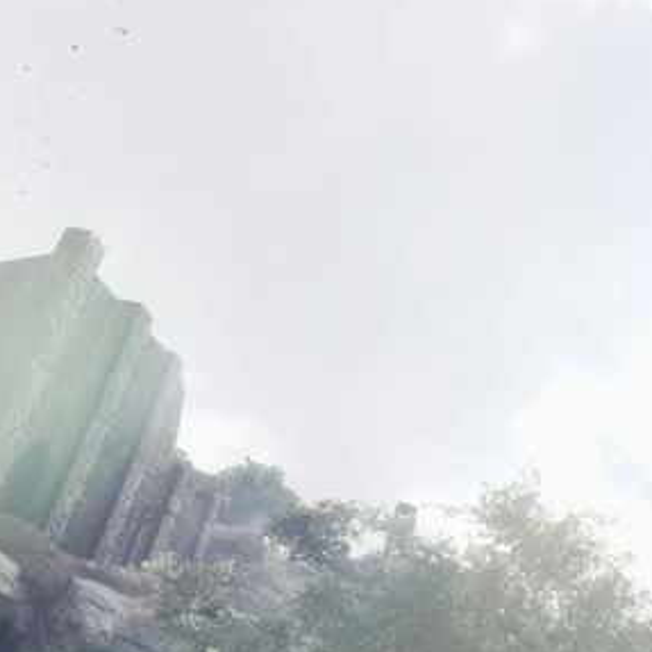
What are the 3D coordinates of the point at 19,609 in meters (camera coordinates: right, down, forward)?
(-8.38, 7.84, 18.91)

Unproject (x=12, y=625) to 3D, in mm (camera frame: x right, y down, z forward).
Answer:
(-8358, 8065, 18406)

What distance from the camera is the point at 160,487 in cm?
3776

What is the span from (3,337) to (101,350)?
452 cm

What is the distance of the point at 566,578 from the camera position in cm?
867

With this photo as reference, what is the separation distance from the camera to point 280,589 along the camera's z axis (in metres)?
47.0

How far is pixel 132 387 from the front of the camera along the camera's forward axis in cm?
3427

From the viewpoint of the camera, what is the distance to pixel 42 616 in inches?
747

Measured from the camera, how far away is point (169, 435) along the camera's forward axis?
38.1m

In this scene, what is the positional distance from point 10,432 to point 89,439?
4.96 metres

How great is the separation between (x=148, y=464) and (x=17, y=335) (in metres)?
11.4

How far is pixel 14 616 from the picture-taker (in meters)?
18.6

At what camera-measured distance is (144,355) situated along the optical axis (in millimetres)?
34961

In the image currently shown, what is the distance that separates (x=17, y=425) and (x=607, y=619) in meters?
22.2

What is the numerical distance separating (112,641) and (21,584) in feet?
11.1

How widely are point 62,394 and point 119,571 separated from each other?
393 inches

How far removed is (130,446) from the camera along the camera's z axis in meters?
34.6

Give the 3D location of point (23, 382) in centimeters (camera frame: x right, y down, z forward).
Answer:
(-1126, 227, 2657)
